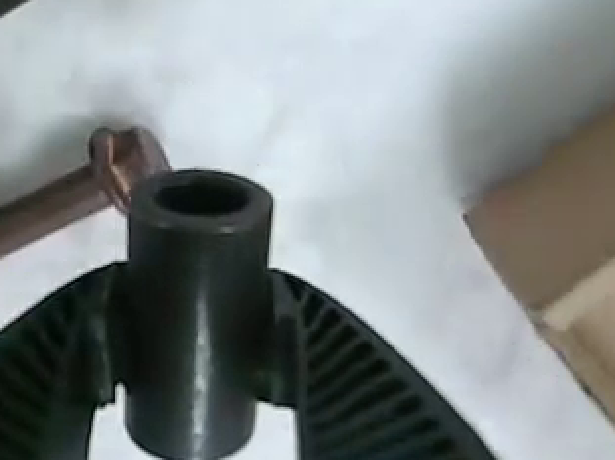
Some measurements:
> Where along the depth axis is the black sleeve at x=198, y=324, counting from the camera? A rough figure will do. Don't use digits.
Five inches
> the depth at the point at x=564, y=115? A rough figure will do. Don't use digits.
Seven inches
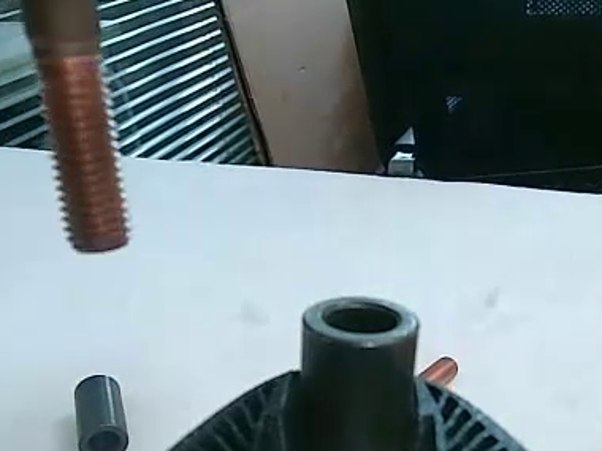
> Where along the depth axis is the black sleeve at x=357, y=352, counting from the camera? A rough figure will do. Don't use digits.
Five inches
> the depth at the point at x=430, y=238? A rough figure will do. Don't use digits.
Sixteen inches
